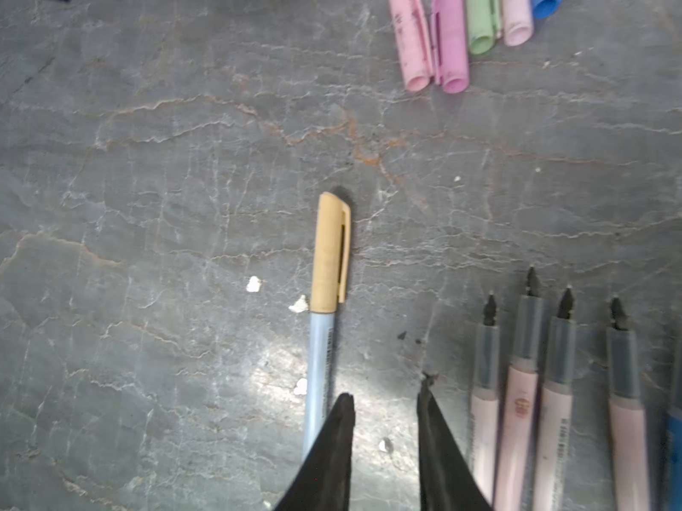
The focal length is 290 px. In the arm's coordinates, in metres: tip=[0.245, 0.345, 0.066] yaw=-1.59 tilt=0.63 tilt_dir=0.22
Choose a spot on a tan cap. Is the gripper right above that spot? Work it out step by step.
Tan cap: at (331, 252)
Where the gripper would land: (398, 370)
Offset right in the image: about -0.032 m
Offset up in the image: about 0.055 m
Image right, in the arm's axes = (cos(yaw), sin(yaw)) = (cos(-1.59), sin(-1.59)) = (-0.019, -1.000)
Image up, in the arm's axes = (-sin(yaw), cos(yaw)) = (1.000, -0.019)
Move = offset right * image right + offset up * image up = -0.032 * (-0.019, -1.000) + 0.055 * (1.000, -0.019) = (0.056, 0.031) m
New position = tip + move = (0.245, 0.345) + (0.056, 0.031) = (0.301, 0.376) m
Length of the move = sqrt(0.056^2 + 0.031^2) = 0.064 m
Lined up (within 0.02 m)? 0.064 >= 0.02, so no
